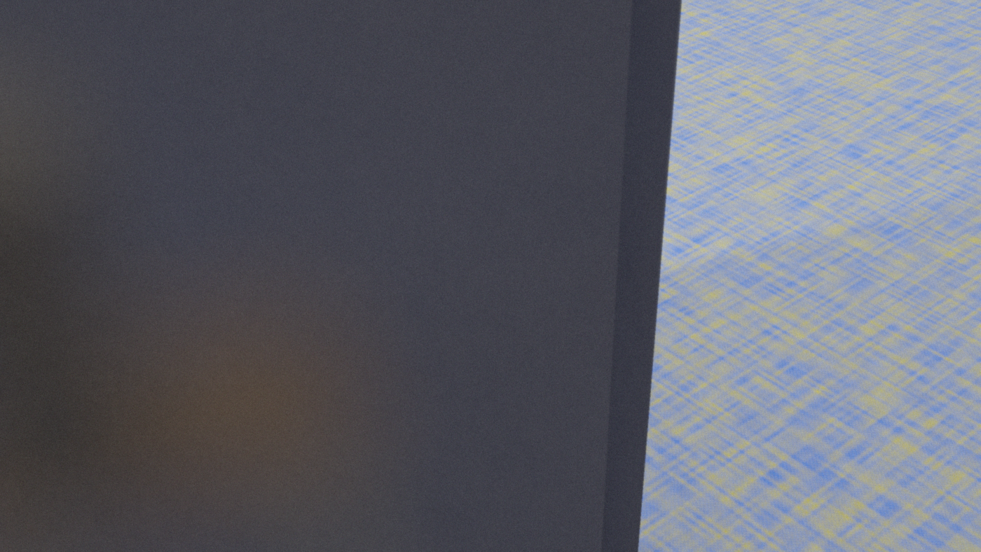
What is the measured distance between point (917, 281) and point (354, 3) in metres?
0.75

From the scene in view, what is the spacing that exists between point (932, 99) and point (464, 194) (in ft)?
3.22

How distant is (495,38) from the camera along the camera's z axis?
16.0 centimetres

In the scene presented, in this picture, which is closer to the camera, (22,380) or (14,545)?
(22,380)

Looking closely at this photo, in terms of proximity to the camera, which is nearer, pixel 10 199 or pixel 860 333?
pixel 10 199

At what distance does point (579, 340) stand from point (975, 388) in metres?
0.63

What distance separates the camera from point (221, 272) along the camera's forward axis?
0.603 feet

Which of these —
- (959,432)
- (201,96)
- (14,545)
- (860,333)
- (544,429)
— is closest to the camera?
(201,96)

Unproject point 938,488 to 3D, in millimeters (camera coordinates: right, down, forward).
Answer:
(243, 115, 674)

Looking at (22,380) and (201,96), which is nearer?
(201,96)

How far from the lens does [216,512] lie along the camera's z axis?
212 millimetres

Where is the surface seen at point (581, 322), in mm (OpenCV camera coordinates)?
(14, 7, 184)

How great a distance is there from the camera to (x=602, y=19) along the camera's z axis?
6.20 inches

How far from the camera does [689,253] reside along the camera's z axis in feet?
2.85

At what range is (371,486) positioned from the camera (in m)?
0.21

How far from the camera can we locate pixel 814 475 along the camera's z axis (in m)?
0.68

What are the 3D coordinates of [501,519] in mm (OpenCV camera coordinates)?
(2, 41, 208)

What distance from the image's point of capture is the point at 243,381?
0.20 m

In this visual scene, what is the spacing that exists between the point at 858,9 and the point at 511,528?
1.13 metres

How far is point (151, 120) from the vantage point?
0.558 feet

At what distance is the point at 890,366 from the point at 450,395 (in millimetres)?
623

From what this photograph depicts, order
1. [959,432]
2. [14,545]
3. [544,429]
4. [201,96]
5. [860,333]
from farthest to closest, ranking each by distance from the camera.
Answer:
[860,333], [959,432], [14,545], [544,429], [201,96]

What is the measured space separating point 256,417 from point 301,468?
1.3cm
